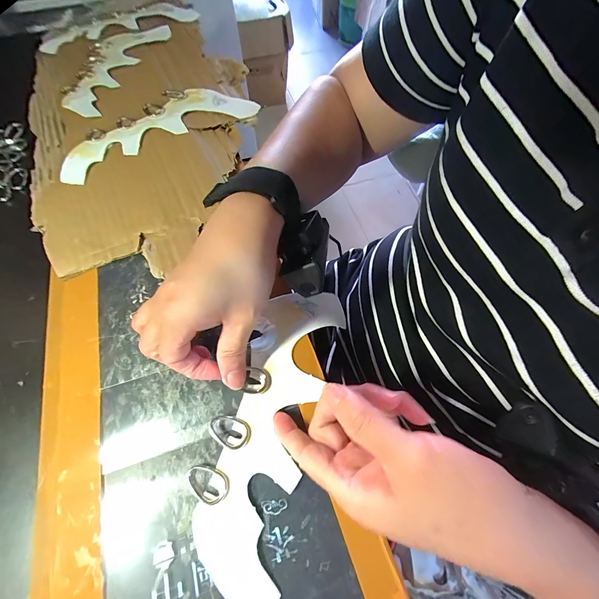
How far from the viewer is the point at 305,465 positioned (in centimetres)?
16.7

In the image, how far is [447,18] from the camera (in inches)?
7.68

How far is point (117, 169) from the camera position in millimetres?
313

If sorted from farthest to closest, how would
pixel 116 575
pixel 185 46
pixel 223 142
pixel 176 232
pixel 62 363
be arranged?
1. pixel 185 46
2. pixel 223 142
3. pixel 176 232
4. pixel 62 363
5. pixel 116 575

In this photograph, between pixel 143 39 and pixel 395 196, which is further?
pixel 395 196

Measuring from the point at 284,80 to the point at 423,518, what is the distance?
196.9 cm

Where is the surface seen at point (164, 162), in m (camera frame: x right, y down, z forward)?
(-0.149, -0.152, 0.328)

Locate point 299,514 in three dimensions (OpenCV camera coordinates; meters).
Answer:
(0.000, 0.141, 0.183)

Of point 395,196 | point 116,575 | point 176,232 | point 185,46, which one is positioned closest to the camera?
point 116,575

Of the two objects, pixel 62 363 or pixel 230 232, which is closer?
pixel 230 232

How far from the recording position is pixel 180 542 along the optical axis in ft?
0.57

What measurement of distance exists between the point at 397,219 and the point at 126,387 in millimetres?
1418

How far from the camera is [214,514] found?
18.0cm

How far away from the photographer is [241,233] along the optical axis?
179mm

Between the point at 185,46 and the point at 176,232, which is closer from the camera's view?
the point at 176,232

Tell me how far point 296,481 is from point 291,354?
0.292 ft

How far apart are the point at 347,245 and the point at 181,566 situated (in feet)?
4.40

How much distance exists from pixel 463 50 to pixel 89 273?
345 millimetres

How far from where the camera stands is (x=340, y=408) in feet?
0.52

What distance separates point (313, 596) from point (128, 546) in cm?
11.7

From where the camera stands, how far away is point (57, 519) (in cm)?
18.1

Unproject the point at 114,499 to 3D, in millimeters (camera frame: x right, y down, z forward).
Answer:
(-121, 131, 186)

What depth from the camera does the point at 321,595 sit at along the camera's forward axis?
0.16 metres
